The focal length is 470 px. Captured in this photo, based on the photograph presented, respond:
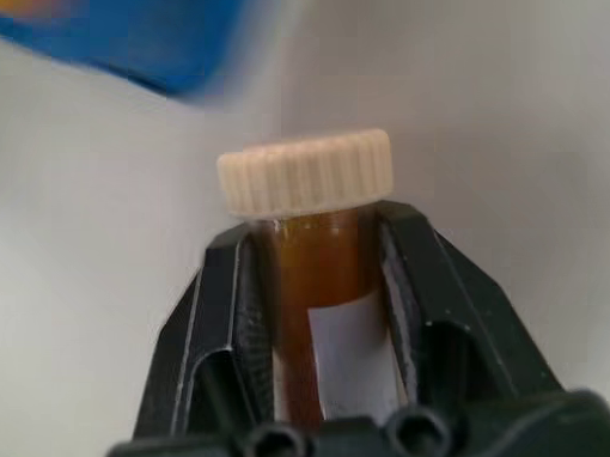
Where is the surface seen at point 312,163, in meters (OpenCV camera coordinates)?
(0.001, -0.011, 0.082)

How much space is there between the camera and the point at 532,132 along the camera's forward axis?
104mm

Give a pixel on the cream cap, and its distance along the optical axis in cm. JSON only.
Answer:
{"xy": [304, 172], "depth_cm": 8.3}

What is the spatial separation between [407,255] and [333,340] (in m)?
0.02

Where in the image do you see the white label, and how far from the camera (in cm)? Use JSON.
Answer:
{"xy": [352, 353], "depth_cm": 8.9}

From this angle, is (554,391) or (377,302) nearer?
(554,391)

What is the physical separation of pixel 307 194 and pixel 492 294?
1.31 inches

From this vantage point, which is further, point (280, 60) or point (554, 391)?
point (280, 60)

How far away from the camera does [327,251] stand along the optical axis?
0.09 meters

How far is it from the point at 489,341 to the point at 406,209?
3.3 centimetres

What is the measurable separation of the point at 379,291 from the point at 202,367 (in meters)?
0.04

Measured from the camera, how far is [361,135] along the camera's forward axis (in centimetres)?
8.4

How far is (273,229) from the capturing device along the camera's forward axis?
8.8 cm

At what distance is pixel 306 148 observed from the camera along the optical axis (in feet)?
0.27

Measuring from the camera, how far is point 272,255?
0.294 feet

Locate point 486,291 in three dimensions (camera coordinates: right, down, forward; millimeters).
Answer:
(26, 9, 70)

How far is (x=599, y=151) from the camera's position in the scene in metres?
0.10

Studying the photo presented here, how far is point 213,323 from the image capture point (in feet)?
0.23
